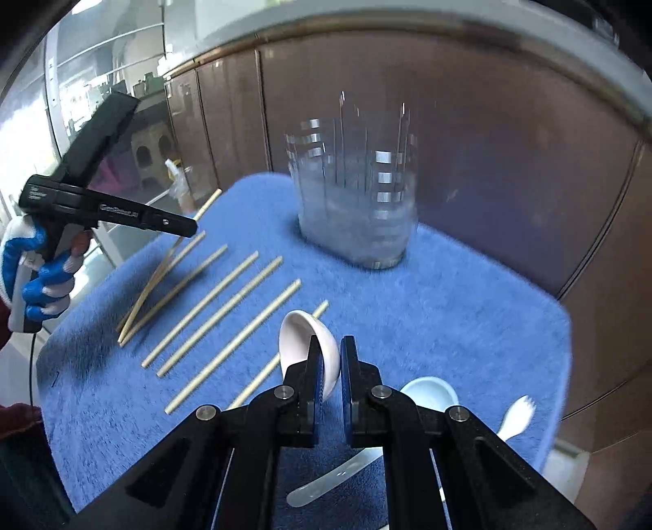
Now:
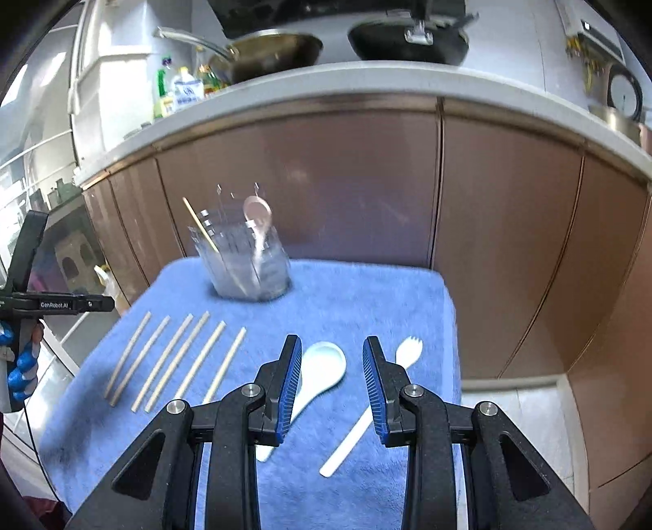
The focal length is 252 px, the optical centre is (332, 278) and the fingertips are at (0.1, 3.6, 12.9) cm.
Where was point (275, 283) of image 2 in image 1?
[390, 250]
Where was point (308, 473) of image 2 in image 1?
out of view
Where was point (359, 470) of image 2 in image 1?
out of view
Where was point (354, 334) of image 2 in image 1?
[470, 366]
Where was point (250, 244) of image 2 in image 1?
[367, 185]
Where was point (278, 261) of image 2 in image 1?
[404, 223]
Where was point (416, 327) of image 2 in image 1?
[534, 384]
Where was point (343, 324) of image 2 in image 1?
[461, 347]
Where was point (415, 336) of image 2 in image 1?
[530, 398]
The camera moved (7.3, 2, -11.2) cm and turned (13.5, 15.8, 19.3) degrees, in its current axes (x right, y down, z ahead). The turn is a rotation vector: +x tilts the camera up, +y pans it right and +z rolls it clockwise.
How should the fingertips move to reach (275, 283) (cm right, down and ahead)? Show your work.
Same point in image 1: (390, 250)
Lens distortion: small
With the camera's turn undone = (390, 250) rotated by (-13.5, -15.8, -19.3) degrees = (318, 303)
Parallax in x = 318 - 275 = 43 px
Pixels from centre = 318 - 332 = -14 px
Depth = (focal length * move right - pixels from centre * move ahead) / parallax = (252 * 7.3 - (-14) * (-11.2)) / 43 = (1839.6 - 156.8) / 43 = 1682.8 / 43 = 39.1 cm
Right of the camera ≈ -9.0 cm
Down from the camera ≈ 0.8 cm
From the fingertips = (right, down, depth) - fingertips = (-9.0, 0.8, 39.1) - (0.1, 3.6, 12.9) = (-9.1, -2.8, 26.2) cm
Would closing now pinch that exact spot? no
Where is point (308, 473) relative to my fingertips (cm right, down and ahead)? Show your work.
Same point in image 1: out of view, so can't triangulate
Depth ≈ 18.2 cm
Right of the camera ≈ -2.2 cm
Down from the camera ≈ 18.2 cm
From the fingertips = (right, down, depth) - fingertips = (-2.2, 18.2, 18.2) - (0.1, 3.6, 12.9) = (-2.3, 14.6, 5.3) cm
Would closing now pinch that exact spot? no
